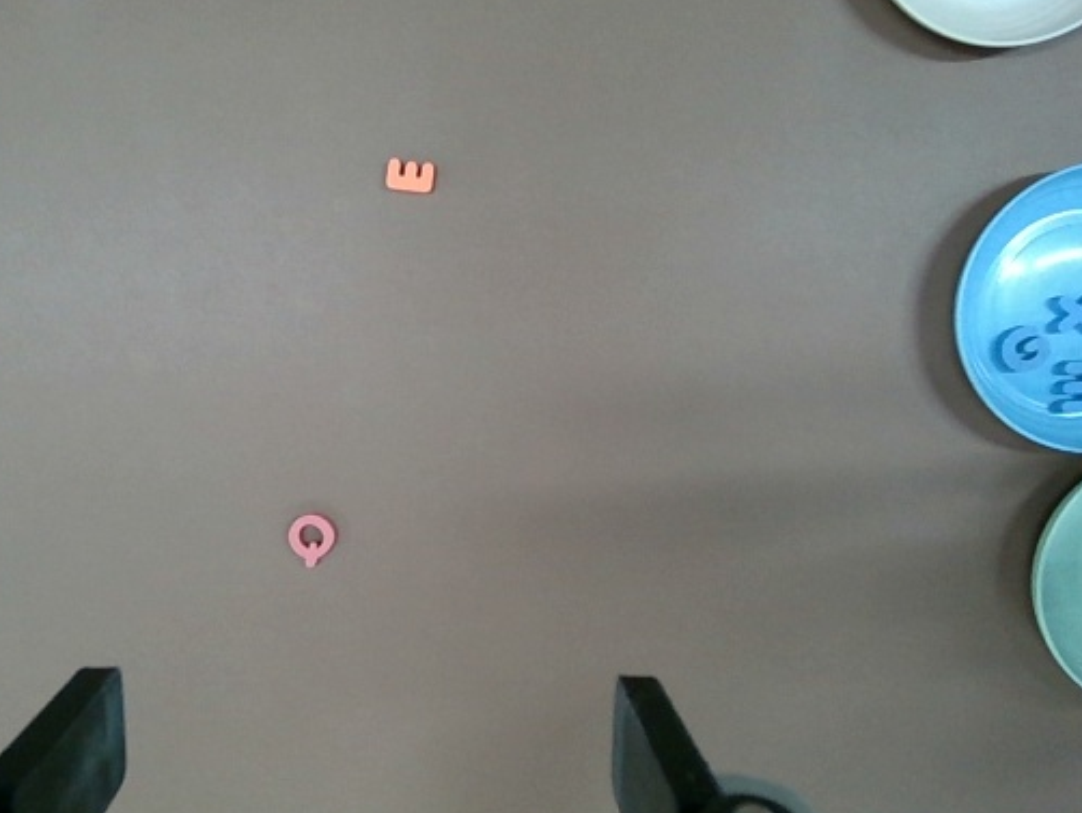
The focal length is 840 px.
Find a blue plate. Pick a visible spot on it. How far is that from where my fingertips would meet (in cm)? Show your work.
Where the fingertips would meet: pixel (370, 715), depth ≈ 16.4 cm
Blue plate: pixel (1031, 292), depth ≈ 58.0 cm
Ahead = object depth - fingertip depth = 58.0 - 16.4 = 41.6 cm
Right of the fingertips ≈ 43.7 cm
Down from the fingertips ≈ -13.7 cm
Distance = sqrt(ahead^2 + right^2 + down^2) = sqrt(41.6^2 + 43.7^2 + (-13.7)^2) = 61.9 cm
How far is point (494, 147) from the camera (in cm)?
58.2
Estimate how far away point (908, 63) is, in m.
0.573
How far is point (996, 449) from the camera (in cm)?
59.7
